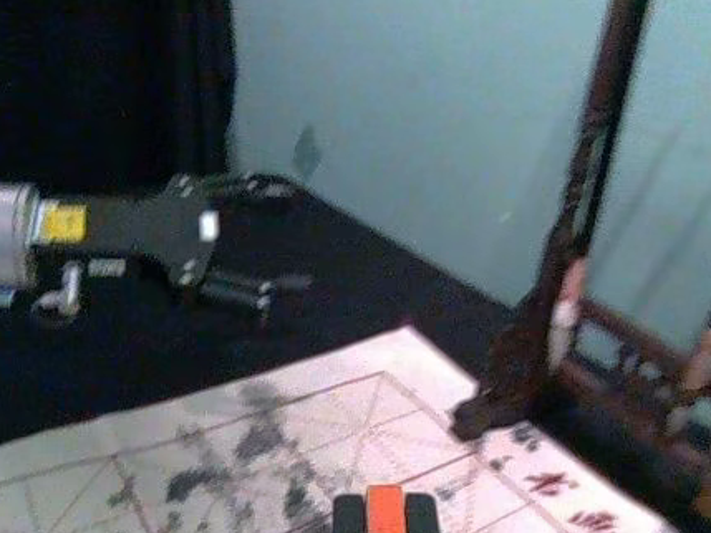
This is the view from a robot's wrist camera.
Is the spot at (x=451, y=20) less than 300 mm from the camera? No.
Of the spot at (x=67, y=267) and the spot at (x=184, y=381), which one is farther from the camera? Reply in plain English. Between the spot at (x=67, y=267) and the spot at (x=184, y=381), the one that lies farther from the camera is the spot at (x=184, y=381).
What is the depth value of the spot at (x=408, y=272) (mm)? Roughly is fine. Reply in plain English. The spot at (x=408, y=272) lies at roughly 636 mm from the camera.
